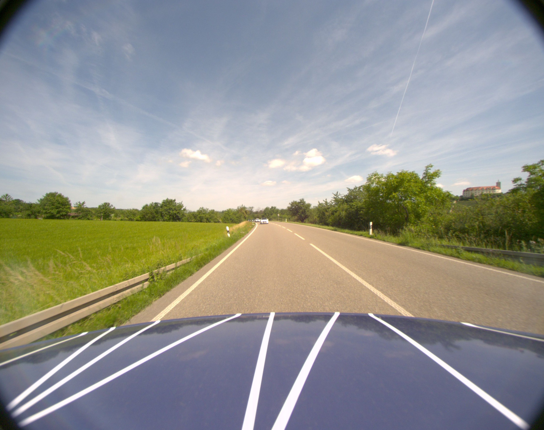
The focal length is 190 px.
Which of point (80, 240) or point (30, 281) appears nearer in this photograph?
point (30, 281)

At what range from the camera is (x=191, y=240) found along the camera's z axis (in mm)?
21483

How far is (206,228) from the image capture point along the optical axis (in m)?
36.7

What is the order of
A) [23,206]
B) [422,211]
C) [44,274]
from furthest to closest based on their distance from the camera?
1. [23,206]
2. [422,211]
3. [44,274]

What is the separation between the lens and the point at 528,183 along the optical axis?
65.1 feet

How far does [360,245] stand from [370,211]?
368 inches

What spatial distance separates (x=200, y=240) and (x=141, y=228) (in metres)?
18.5

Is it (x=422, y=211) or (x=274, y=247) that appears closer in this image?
(x=274, y=247)

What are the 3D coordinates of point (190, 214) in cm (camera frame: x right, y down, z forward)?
(-3216, -102, 7484)

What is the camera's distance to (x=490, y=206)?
8.96 meters

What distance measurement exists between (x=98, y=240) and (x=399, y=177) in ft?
94.5

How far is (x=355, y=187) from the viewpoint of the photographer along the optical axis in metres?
39.0

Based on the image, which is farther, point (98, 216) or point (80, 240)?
point (98, 216)

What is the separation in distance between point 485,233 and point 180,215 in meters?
77.5

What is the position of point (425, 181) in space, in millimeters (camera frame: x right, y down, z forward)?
(11020, -2555, 13801)

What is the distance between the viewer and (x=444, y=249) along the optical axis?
24.1 ft

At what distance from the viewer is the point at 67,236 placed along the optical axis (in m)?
21.3

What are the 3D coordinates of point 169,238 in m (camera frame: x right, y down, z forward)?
(-11.96, 2.42, 22.10)

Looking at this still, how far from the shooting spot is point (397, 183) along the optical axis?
14.1m

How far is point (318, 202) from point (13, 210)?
253 feet

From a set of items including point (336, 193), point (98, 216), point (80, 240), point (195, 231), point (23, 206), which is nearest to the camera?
point (80, 240)

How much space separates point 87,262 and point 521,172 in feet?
125

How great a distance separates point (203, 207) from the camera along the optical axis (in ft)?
257
